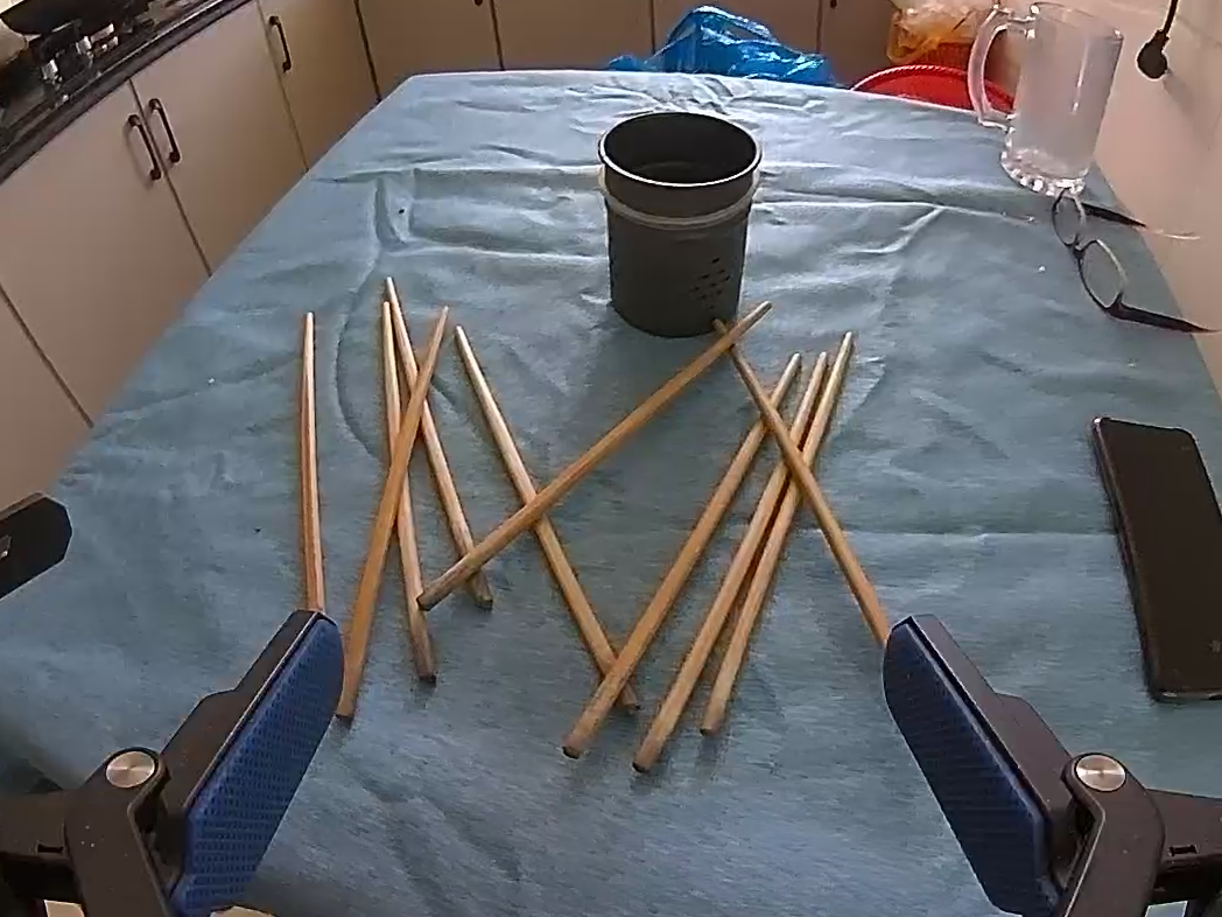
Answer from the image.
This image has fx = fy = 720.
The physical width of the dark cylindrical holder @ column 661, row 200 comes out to 0.069 m.
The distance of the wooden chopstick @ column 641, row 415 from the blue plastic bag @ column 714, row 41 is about 0.802 m.
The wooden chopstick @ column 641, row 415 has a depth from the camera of 0.340 m.
